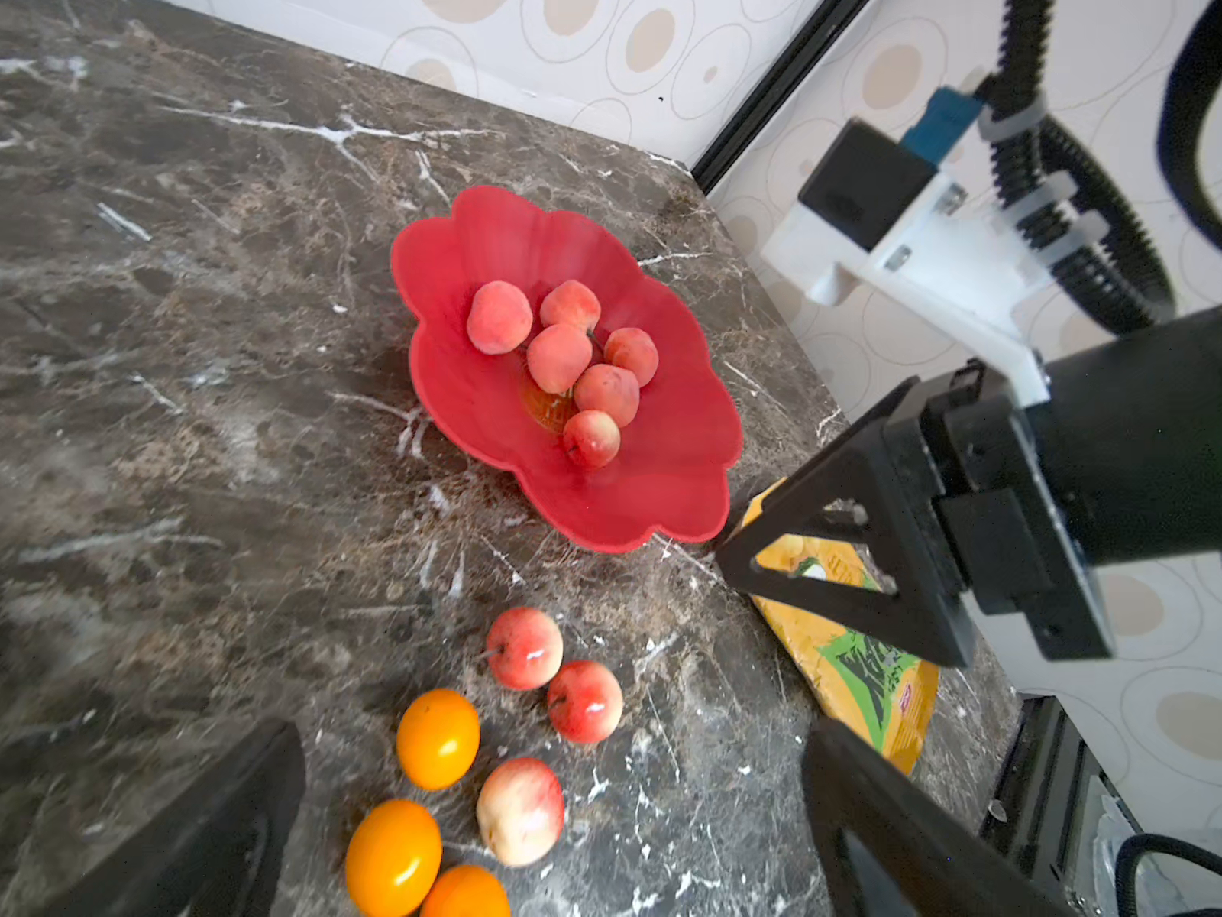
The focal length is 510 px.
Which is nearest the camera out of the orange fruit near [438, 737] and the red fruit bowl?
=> the orange fruit
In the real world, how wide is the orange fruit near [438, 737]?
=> 0.032 m
